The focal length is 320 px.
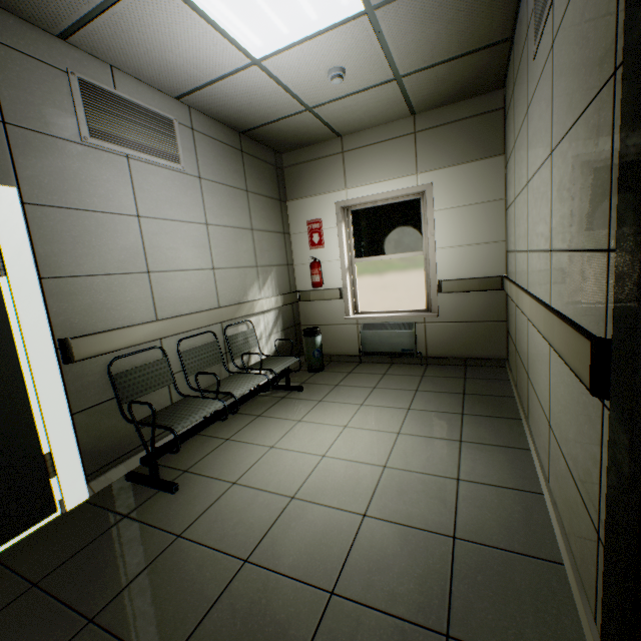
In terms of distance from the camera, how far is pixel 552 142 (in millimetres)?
1591

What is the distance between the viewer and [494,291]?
407 cm

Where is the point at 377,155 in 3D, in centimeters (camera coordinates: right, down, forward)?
(77, -225, 437)

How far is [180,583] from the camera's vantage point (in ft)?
5.30

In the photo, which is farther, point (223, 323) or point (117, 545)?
point (223, 323)

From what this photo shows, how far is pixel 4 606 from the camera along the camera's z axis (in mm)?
1591

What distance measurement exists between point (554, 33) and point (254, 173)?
3528 millimetres

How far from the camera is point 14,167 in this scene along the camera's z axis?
2.05 metres

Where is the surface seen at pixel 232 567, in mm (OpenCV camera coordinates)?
(-458, 1291, 1676)

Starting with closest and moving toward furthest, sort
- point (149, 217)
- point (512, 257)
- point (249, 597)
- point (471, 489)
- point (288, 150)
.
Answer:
point (249, 597), point (471, 489), point (149, 217), point (512, 257), point (288, 150)

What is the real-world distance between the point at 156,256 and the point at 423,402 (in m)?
3.01

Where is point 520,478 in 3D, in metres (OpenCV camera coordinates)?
(1.32, 1.04, 2.11)

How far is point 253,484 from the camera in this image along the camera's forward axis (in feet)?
7.65

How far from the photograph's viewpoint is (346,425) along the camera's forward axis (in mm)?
3066

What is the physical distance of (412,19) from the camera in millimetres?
2447

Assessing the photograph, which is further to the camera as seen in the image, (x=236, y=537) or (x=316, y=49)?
(x=316, y=49)

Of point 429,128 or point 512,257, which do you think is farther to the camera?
point 429,128

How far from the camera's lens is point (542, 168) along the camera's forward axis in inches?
72.1

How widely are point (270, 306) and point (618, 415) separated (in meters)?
3.97

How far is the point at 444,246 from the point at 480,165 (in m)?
1.02

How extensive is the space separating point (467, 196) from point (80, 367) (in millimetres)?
4391

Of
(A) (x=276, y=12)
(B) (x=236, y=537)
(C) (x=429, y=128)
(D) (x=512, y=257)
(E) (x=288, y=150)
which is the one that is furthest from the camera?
(E) (x=288, y=150)

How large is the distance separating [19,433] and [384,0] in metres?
3.78
